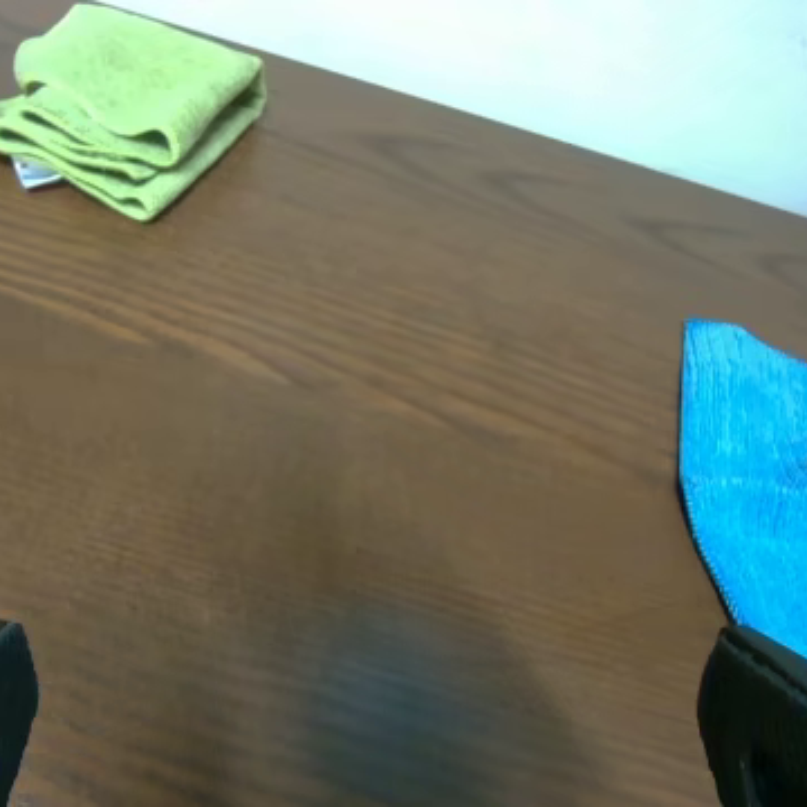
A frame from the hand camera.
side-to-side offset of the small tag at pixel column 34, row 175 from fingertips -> 16.6 cm to the left.
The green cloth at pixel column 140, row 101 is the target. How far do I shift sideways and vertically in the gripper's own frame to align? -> 11.9 cm to the left and 4.8 cm up.
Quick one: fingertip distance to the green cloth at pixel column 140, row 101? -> 37.3 cm.
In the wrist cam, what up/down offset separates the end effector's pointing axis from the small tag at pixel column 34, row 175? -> 1.6 cm up.
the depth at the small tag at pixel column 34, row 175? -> 36.6 cm.
